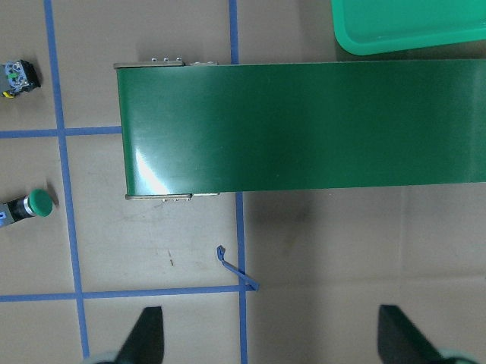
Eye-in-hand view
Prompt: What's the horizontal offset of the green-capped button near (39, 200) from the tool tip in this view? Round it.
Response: 0.28 metres left.

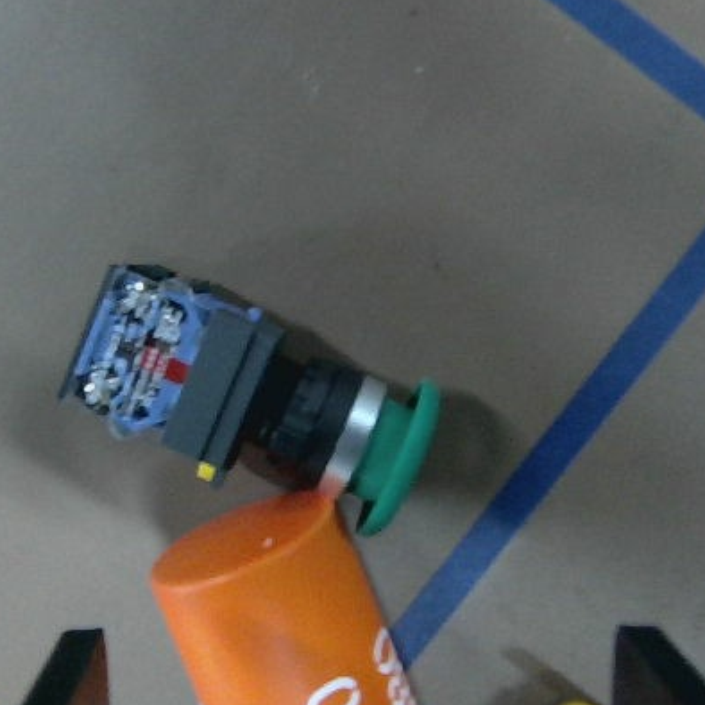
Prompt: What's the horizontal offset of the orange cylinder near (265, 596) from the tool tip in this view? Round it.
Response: 0.02 metres left.

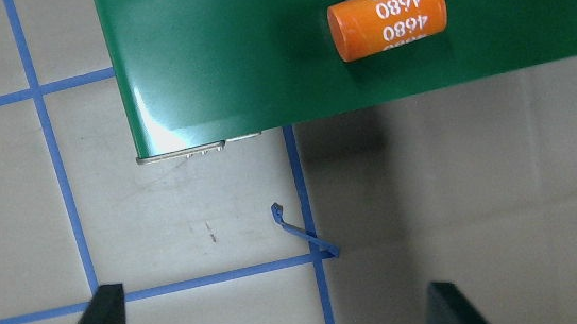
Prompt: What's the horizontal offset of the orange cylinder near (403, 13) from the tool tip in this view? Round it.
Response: 0.11 metres right.

